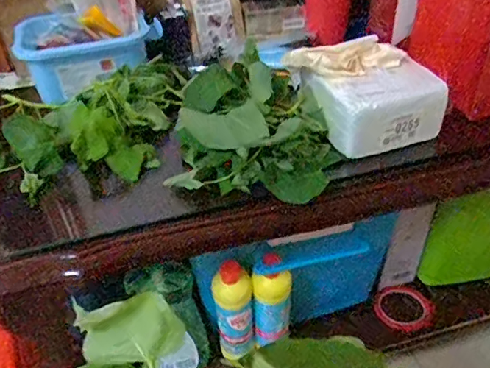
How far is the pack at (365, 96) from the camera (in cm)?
62.6
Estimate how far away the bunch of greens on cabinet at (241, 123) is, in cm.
60.0
